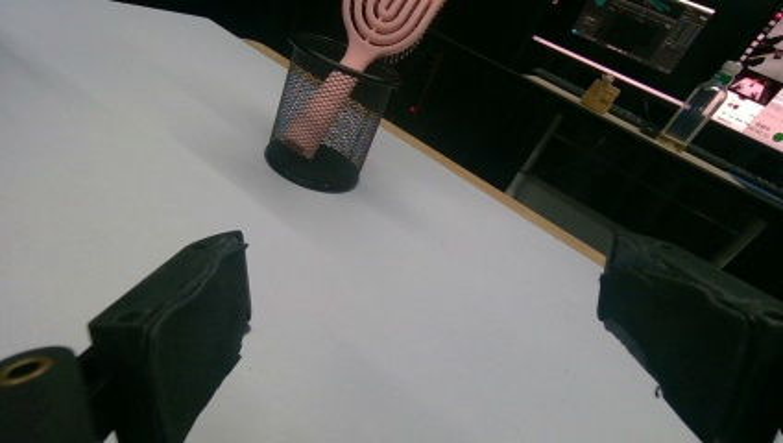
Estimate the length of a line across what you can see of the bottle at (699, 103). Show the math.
Real span ≈ 7.8 cm
Edge pixels: (689, 95), (712, 113)
Span in the image = √((712 - 689)² + (113 - 95)²) = 29 px
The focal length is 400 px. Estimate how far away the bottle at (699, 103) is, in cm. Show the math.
Depth = focal length × real span / span in the image = 400 × 7.8 / 29 = 107.6 cm
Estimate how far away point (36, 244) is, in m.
0.182
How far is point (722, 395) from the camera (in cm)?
6.2
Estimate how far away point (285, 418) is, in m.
0.162
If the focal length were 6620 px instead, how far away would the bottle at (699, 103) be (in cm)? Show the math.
Depth = focal length × real span / span in the image = 6620 × 7.8 / 29 = 1780.6 cm
